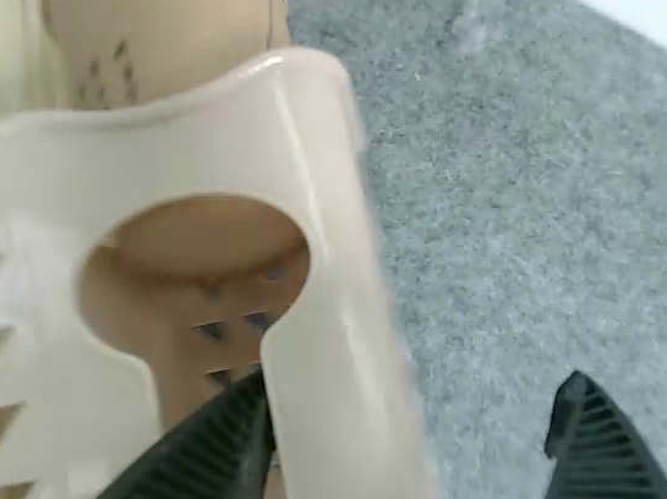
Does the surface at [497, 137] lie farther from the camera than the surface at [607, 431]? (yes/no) yes
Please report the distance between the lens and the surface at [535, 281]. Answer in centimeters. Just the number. 22.8
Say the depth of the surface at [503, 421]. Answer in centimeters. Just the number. 21.5
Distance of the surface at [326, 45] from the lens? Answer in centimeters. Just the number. 23.9
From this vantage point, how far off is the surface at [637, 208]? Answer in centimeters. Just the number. 24.2
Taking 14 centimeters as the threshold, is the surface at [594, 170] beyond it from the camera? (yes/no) yes
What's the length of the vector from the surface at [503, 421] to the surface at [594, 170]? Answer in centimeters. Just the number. 11.6
